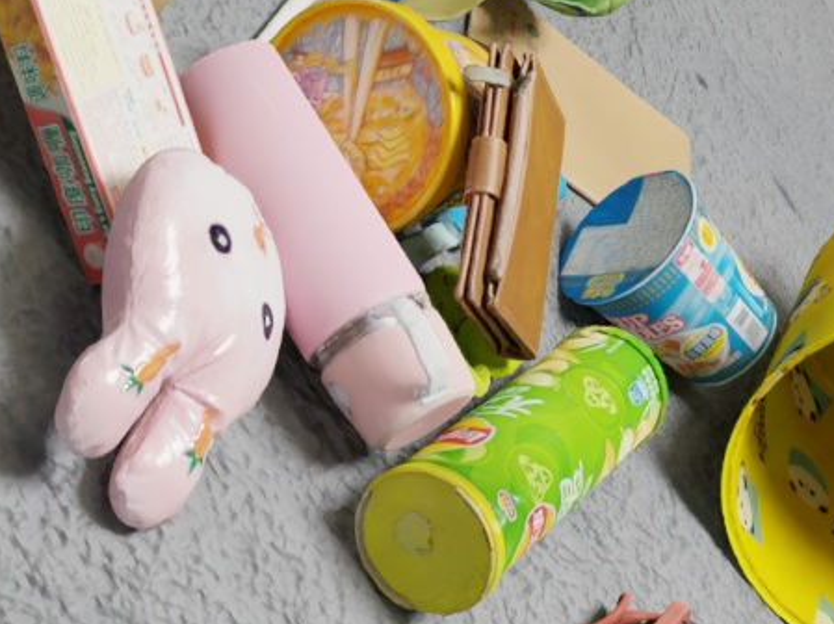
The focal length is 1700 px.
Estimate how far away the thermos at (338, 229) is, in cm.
78.7
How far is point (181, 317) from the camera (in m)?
0.674
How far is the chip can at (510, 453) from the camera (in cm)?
83.5
